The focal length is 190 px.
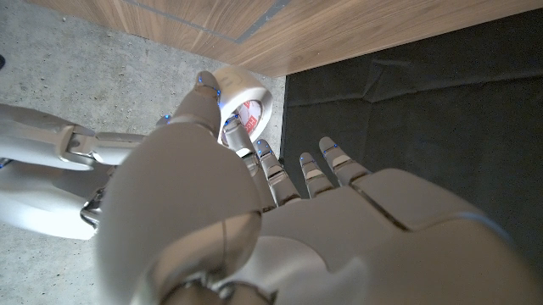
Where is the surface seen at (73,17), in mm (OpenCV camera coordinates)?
(-520, -346, 507)

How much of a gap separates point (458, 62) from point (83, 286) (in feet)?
3.692

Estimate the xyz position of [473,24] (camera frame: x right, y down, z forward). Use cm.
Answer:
(33.0, -19.7, 30.3)

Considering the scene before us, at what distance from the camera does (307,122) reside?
0.686 meters

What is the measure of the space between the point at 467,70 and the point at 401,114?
113 millimetres

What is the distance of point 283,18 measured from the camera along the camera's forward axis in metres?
0.365

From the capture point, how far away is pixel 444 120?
343 mm

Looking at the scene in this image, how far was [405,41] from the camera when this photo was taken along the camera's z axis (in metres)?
0.382

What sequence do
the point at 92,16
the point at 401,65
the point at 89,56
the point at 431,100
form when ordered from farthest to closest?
the point at 89,56 → the point at 92,16 → the point at 401,65 → the point at 431,100

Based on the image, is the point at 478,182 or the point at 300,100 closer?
the point at 478,182

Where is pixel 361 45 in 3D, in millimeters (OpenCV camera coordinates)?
(213, -232, 424)

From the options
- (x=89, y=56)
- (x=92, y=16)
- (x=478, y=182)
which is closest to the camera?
(x=478, y=182)

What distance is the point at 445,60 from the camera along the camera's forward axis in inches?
13.51

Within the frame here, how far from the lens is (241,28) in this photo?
1.415 feet

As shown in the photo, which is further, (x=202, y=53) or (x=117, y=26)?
(x=202, y=53)

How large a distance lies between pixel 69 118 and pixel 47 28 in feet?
0.690

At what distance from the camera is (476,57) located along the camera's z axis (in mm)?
308

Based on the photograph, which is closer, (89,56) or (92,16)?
(92,16)

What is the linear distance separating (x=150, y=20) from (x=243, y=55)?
25.5 centimetres

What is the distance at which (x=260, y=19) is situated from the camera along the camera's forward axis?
1.257ft

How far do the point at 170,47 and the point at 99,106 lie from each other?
272 millimetres

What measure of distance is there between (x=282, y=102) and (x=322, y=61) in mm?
299

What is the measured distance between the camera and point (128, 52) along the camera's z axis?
575mm
